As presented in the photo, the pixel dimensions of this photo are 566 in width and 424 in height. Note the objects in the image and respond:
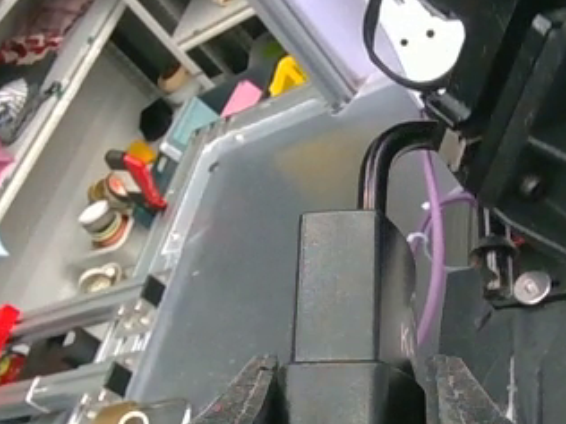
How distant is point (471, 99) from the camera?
165 millimetres

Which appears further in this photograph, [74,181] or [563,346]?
[74,181]

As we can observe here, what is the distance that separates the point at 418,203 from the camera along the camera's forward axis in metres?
0.655

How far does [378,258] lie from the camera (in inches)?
5.10

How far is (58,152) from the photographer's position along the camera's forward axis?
275.4 cm

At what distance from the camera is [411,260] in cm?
14.3

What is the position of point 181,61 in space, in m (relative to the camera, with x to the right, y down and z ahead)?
(-0.373, -0.565, 2.817)

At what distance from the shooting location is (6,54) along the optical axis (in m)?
2.769

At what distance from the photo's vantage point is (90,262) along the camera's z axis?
102.94 inches

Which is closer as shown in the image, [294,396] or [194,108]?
[294,396]

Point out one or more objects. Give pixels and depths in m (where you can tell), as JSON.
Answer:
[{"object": "black padlock", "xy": [350, 326], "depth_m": 0.125}, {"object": "shackle", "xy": [373, 174]}]

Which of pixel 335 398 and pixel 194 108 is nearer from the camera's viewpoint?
pixel 335 398

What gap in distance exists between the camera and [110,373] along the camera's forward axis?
0.774m

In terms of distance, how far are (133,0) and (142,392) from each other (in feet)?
7.144

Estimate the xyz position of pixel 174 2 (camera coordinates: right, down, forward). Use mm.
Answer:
(-404, -799, 2872)

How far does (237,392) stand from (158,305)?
740 mm

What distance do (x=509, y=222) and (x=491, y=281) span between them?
38.5 cm

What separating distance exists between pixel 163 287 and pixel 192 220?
0.104m
